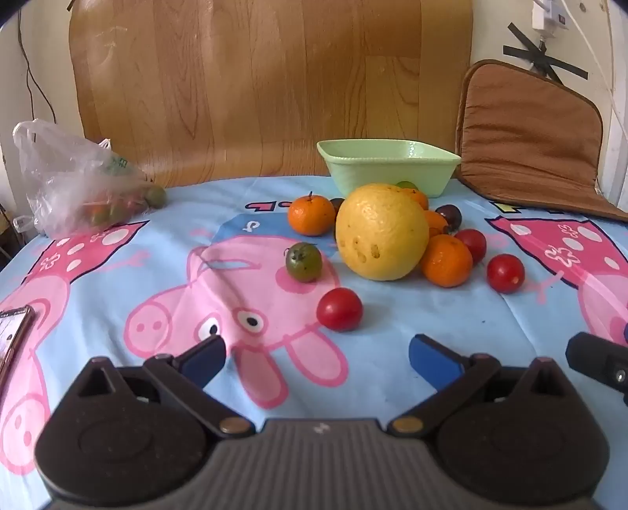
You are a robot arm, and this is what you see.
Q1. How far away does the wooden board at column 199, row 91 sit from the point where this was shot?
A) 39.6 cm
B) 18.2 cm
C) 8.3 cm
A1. A

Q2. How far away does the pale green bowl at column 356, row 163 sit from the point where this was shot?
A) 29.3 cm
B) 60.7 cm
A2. A

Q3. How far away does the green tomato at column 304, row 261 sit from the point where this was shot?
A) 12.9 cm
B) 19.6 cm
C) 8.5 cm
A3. B

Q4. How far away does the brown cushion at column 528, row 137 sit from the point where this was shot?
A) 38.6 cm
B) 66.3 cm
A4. A

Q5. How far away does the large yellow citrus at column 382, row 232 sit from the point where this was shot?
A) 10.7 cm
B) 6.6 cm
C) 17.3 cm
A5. C

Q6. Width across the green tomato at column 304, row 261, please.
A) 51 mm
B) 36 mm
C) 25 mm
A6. C

